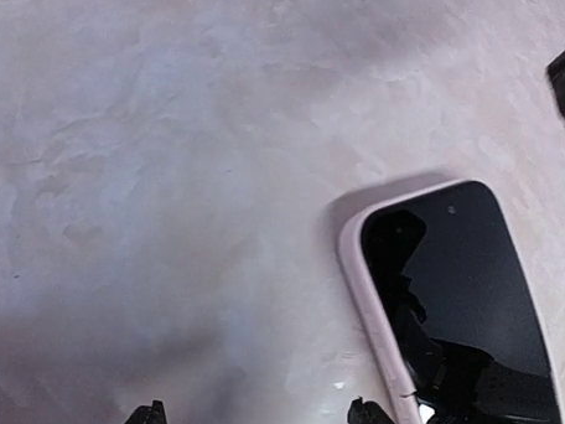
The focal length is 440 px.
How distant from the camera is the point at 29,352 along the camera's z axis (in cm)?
10.4

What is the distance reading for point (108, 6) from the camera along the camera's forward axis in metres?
0.147

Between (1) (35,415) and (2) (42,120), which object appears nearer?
(1) (35,415)

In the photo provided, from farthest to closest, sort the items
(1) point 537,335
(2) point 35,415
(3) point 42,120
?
1. (1) point 537,335
2. (3) point 42,120
3. (2) point 35,415

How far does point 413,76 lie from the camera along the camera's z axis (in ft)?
0.627

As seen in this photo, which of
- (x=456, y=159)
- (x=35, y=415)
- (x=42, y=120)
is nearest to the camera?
(x=35, y=415)

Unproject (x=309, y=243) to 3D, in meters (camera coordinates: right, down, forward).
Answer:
(0.009, 0.010, 0.145)

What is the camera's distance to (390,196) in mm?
163

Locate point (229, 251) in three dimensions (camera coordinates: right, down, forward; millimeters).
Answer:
(-16, 12, 135)

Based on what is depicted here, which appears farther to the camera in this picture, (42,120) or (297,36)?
(297,36)

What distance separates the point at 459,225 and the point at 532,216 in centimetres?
7.0

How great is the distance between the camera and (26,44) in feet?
0.430

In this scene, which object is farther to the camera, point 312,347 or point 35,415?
point 312,347

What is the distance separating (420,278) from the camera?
5.53 inches

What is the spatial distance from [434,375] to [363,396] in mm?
24

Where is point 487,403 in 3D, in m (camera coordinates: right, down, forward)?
(0.074, 0.068, 0.136)

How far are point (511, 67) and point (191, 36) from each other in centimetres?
18.8

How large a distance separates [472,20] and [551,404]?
8.30 inches

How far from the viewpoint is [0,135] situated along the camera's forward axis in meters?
0.119

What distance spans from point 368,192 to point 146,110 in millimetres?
84

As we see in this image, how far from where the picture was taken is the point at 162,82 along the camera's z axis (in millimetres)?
145

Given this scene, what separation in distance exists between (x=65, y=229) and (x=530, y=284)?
19.1 cm

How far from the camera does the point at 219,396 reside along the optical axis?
4.70 inches
